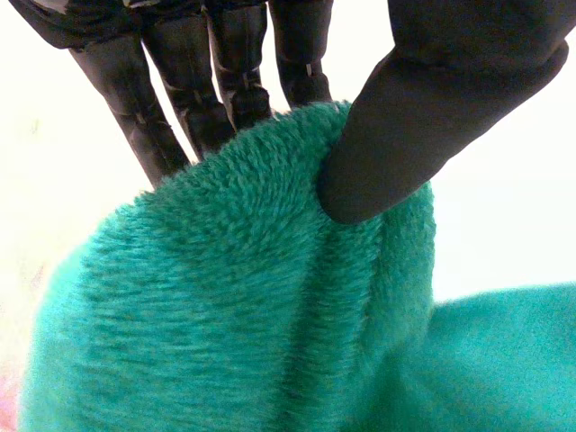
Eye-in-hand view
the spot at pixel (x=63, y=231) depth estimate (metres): 0.48
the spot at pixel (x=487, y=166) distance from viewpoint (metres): 0.39
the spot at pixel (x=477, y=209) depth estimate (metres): 0.35
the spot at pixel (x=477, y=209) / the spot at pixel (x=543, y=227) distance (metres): 0.07
